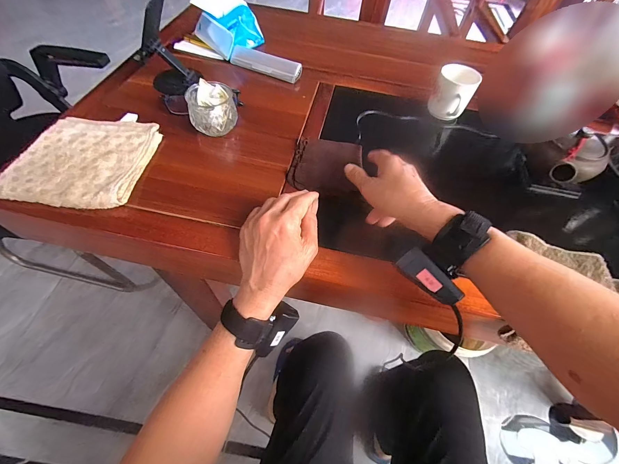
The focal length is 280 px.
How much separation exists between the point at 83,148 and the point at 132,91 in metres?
0.155

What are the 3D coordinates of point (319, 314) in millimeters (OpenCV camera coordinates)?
(37, 310, 1034)

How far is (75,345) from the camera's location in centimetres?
92.9

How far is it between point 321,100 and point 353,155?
161 millimetres

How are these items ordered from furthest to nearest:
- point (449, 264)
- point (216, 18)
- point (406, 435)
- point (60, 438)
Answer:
point (60, 438), point (216, 18), point (406, 435), point (449, 264)

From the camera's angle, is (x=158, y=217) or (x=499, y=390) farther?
(x=499, y=390)

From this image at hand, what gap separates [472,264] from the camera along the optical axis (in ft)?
0.849

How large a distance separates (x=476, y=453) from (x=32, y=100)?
1482 millimetres

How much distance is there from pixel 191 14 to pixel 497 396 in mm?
1429

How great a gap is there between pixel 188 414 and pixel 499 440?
104.3 cm

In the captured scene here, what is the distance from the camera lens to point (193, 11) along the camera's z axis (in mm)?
647

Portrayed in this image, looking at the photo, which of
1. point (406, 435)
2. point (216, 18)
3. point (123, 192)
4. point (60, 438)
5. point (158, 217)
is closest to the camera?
point (123, 192)

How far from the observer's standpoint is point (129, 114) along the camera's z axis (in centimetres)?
47.1

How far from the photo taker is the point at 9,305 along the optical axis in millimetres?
950

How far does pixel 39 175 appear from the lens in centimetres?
37.7

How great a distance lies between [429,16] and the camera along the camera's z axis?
1.184 metres

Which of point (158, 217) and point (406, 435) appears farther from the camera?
point (406, 435)

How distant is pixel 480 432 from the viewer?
18.35 inches

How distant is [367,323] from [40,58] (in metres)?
1.258

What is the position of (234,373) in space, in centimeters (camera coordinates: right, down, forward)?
(-8.4, 15.9, 30.9)

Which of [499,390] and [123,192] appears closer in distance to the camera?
[123,192]

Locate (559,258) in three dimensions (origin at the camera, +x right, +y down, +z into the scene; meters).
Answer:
(0.338, 0.036, 0.374)

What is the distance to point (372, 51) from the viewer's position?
684mm
